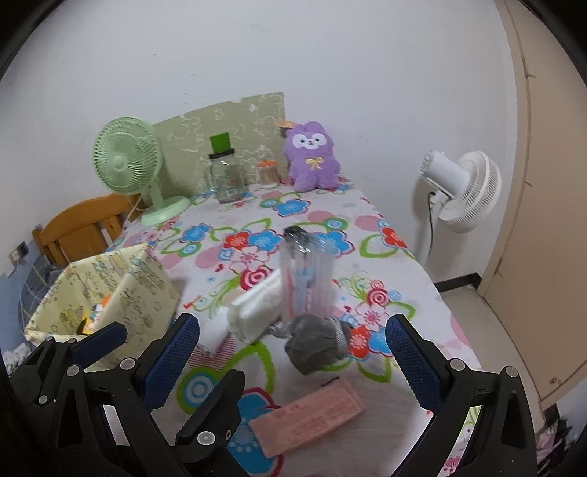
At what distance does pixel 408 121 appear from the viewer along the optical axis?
23.63 inches

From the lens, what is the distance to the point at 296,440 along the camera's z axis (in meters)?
0.133

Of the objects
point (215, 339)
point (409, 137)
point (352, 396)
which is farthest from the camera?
point (409, 137)

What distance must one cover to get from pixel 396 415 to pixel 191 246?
0.431 meters

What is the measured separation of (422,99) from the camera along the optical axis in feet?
1.802

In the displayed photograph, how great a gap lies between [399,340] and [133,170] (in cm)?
61.1

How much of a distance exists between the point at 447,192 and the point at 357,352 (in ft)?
2.054

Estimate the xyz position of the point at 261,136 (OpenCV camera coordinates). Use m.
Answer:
(-0.093, -0.353, 0.628)

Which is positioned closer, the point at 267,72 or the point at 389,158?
the point at 267,72

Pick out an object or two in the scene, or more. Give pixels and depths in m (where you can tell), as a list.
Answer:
- pink flat pack [308,418]: 0.148 m
- clear plastic packet [308,272]
- counter [422,279]: 0.267 m

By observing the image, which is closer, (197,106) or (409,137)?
(197,106)

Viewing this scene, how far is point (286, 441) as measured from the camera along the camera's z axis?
0.434 ft

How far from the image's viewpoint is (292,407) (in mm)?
157

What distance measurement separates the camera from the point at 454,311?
0.978m

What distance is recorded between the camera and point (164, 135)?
0.587 metres

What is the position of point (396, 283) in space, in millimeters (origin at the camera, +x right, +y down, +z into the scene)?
(136, 42, 270)

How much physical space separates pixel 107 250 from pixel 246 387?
1.888 ft

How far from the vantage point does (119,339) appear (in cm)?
12.6
